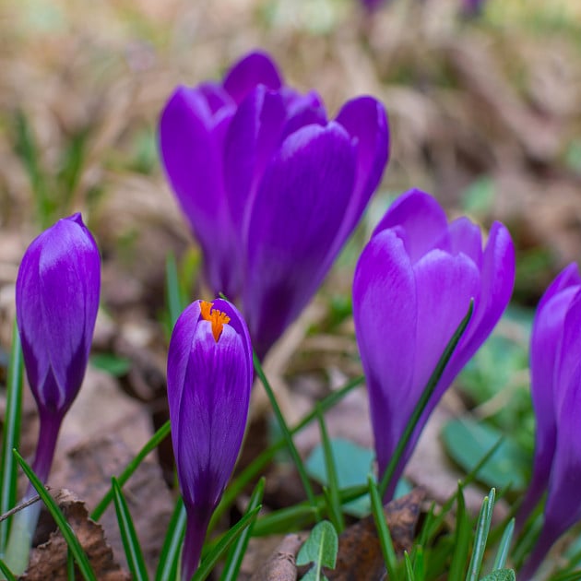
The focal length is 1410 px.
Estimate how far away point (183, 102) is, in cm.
27.5
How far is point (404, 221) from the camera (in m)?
0.252
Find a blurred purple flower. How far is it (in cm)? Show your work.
Position in the image: (272, 186)
Endpoints: (261, 56), (264, 355)
Size in pixels = √((264 − 261)² + (355 − 56)²) = 299 px
Physical size ≈ 5.6 cm
Depth = focal length × physical size / size in pixels = 1410 × 5.6 / 299 = 26.4 cm
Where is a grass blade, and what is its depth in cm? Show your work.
Position in the image: (423, 402)
Endpoints: (379, 492), (473, 301)
Size in pixels = √((473 − 379)² + (492 − 301)²) = 213 px
Physical size ≈ 3.8 cm
Depth = focal length × physical size / size in pixels = 1410 × 3.8 / 213 = 25.2 cm
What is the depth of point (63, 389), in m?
0.242
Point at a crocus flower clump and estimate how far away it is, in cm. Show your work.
Position in the image: (422, 308)
Endpoints: (386, 496), (442, 208)
Size in pixels = √((442 − 386)² + (496 − 208)²) = 293 px
Physical size ≈ 5.1 cm
Depth = focal length × physical size / size in pixels = 1410 × 5.1 / 293 = 24.5 cm
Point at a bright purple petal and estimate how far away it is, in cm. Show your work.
Position in the image: (386, 335)
Endpoints: (385, 231), (385, 468)
Size in pixels = 468 − 231 = 237 px
Physical size ≈ 4.1 cm
Depth = focal length × physical size / size in pixels = 1410 × 4.1 / 237 = 24.4 cm
